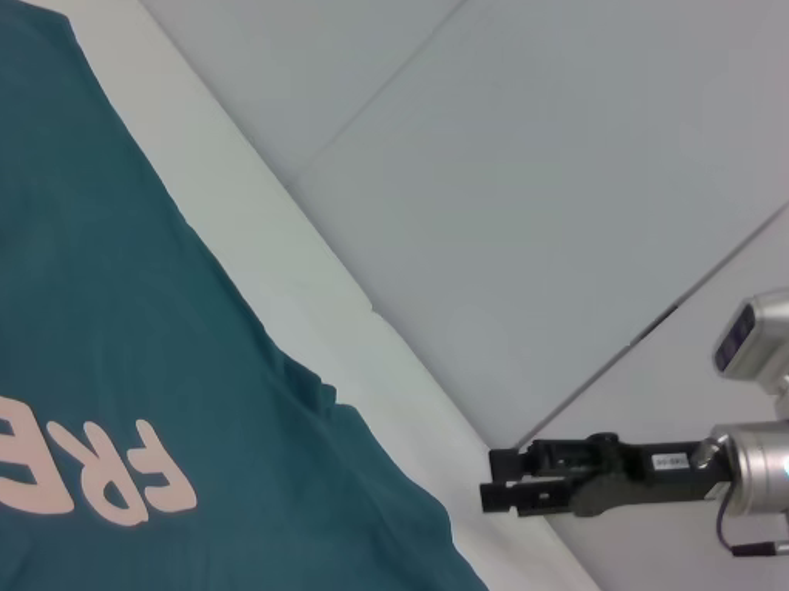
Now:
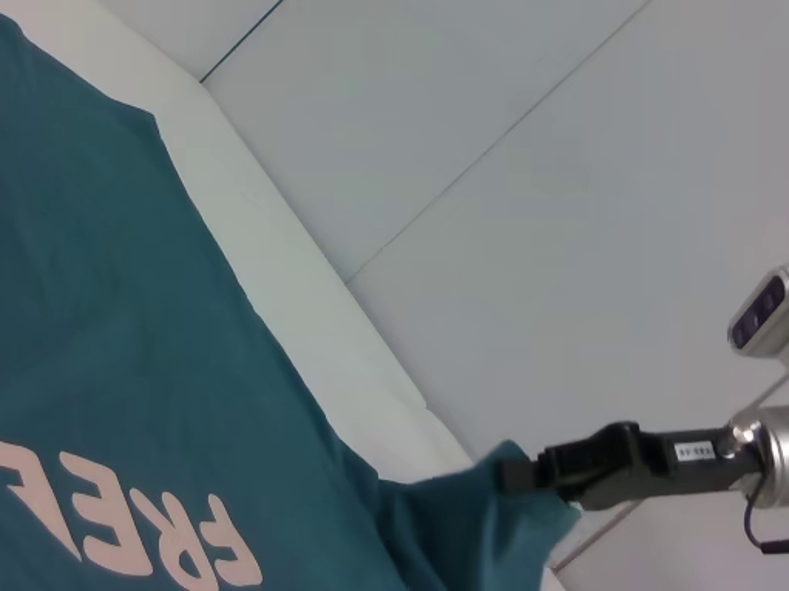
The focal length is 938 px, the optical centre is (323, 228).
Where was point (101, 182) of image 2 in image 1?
[9, 94]
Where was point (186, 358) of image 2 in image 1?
[110, 278]
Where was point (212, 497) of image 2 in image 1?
[141, 422]
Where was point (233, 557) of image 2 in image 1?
[165, 483]
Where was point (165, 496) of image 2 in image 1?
[88, 425]
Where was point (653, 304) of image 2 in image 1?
[594, 194]
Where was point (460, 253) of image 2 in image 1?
[401, 151]
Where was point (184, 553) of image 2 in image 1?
[110, 484]
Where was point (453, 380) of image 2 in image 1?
[397, 279]
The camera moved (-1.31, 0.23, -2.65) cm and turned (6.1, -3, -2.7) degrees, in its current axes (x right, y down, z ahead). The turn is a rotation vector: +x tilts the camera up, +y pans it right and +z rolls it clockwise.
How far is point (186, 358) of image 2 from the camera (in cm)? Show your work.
Same point in image 1: (110, 278)
Lens distortion: small
Corrected for the turn = (110, 278) rotated by (-6.1, 3, 2.7) degrees = (155, 369)
Disparity in x = 155 − 186 = -31 px
Pixels from centre = 155 − 323 = -168 px
Depth = (focal length × move right − pixels from centre × move ahead) ÷ disparity = (938 × (-1.31) − (-168) × (-2.65)) ÷ (-31) = (-1228.78 − 445.2) ÷ (-31) = -1673.98 ÷ (-31) = 54.0 cm
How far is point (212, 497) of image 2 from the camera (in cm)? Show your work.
Same point in image 1: (141, 422)
Lens distortion: small
Corrected for the turn = (141, 422) rotated by (-6.1, 3, 2.7) degrees = (176, 519)
Disparity in x = 176 − 212 = -36 px
Pixels from centre = 176 − 323 = -147 px
Depth = (focal length × move right − pixels from centre × move ahead) ÷ disparity = (938 × (-1.31) − (-147) × (-2.65)) ÷ (-36) = (-1228.78 − 389.55) ÷ (-36) = -1618.33 ÷ (-36) = 45.0 cm
